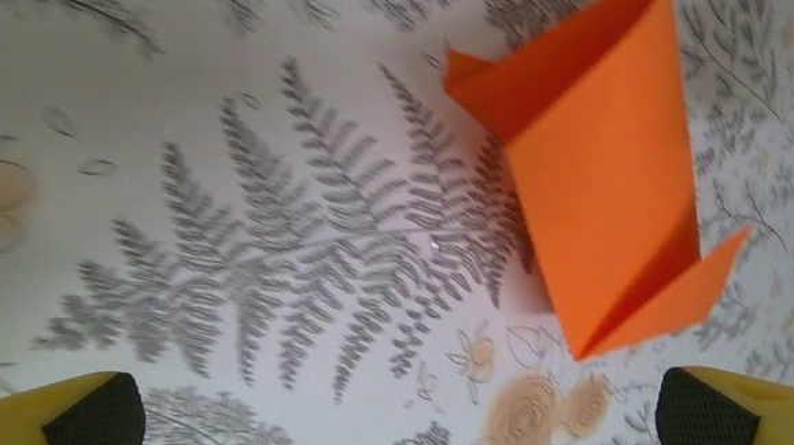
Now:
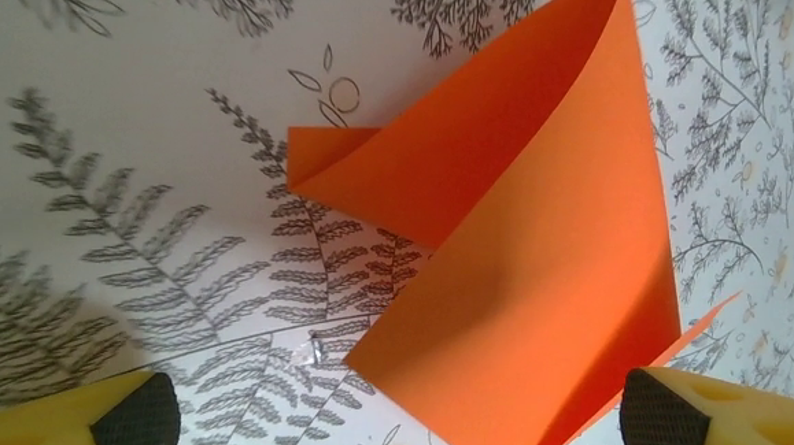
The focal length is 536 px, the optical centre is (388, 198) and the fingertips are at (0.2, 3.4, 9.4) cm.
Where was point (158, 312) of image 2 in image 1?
[344, 204]
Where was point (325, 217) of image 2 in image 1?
[443, 153]
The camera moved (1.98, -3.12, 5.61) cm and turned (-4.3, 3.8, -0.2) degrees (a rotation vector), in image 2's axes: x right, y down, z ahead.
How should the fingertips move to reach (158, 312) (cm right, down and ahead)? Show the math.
Match in image 1: (344, 204)
Lens distortion: small
Corrected for the turn = (344, 204) rotated by (4.3, -3.8, 0.2) degrees = (308, 163)
Disparity in x = 308 - 158 = 150 px
Pixels from centre = 308 - 388 = -80 px
Depth = (focal length * move right - pixels from centre * move ahead) / disparity = (536 * 1.98 - (-80) * 5.61) / 150 = (1061.28 - (-448.8)) / 150 = 1510.08 / 150 = 10.1 cm
Right of the camera = (x - centre x) * depth / focal length = (158 - 388) * 10.1 / 536 = -4.3 cm
Down from the camera = (y - centre y) * depth / focal length = (312 - 198) * 10.1 / 536 = 2.1 cm
Offset = (right, down, depth) - fingertips = (-4.3, 2.1, 10.1) - (0.2, 3.4, 9.4) = (-4.5, -1.3, 0.7) cm
Would closing now pinch that exact spot? maybe
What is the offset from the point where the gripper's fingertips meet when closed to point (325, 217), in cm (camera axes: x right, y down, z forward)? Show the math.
Match in image 1: (443, 153)
Lens distortion: small
Corrected for the turn = (443, 153) rotated by (4.3, -3.8, 0.2) degrees = (408, 113)
Disparity in y = 113 - 217 = -104 px
Pixels from centre = 113 - 198 = -85 px
Depth = (focal length * move down - pixels from centre * move ahead) / disparity = (536 * (-3.12) - (-85) * 5.61) / (-104) = (-1672.32 - (-476.85)) / (-104) = -1195.47 / (-104) = 11.5 cm
Right of the camera = (x - centre x) * depth / focal length = (325 - 388) * 11.5 / 536 = -1.4 cm
Down from the camera = (y - centre y) * depth / focal length = (217 - 198) * 11.5 / 536 = 0.4 cm
Offset = (right, down, depth) - fingertips = (-1.4, 0.4, 11.5) - (0.2, 3.4, 9.4) = (-1.6, -3.0, 2.1) cm
Would closing now pinch that exact spot? no
